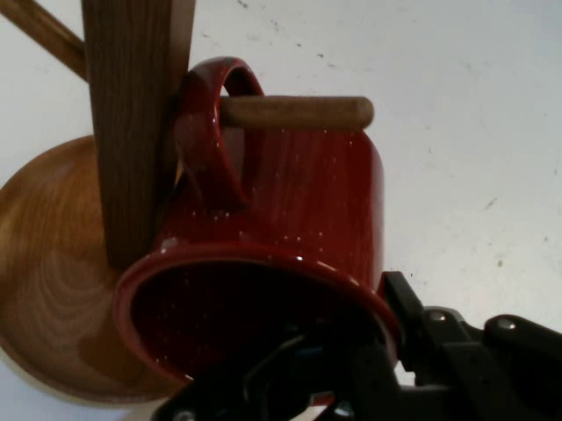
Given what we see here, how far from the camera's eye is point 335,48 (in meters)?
0.412

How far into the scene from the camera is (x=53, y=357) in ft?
0.822

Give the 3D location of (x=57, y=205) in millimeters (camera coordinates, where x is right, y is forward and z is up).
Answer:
(-120, 287, 2)

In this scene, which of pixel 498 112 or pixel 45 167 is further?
pixel 498 112

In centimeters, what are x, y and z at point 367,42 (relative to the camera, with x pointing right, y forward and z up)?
(6.8, 42.4, 13.3)

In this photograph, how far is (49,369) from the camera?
0.814 feet

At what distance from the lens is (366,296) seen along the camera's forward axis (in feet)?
0.453

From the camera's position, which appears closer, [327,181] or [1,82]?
[327,181]

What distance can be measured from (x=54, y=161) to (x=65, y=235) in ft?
0.155

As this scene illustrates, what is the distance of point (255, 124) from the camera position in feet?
0.452

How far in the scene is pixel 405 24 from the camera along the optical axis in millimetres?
448

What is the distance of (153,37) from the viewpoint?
134 mm

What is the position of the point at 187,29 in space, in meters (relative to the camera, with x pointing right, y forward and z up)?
(-0.025, 0.144, 0.049)

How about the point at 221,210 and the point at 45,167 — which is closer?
the point at 221,210

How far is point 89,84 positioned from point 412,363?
0.120 metres

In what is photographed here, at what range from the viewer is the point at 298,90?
38.1 cm

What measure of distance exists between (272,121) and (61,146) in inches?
8.33

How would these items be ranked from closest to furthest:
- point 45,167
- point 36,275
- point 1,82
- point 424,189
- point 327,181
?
point 327,181 < point 36,275 < point 45,167 < point 1,82 < point 424,189

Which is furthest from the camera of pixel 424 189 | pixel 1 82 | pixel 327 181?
pixel 424 189

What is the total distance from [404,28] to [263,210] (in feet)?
1.166

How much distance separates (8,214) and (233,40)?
0.200 m

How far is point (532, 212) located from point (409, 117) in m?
0.110

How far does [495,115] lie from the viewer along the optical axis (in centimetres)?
41.9
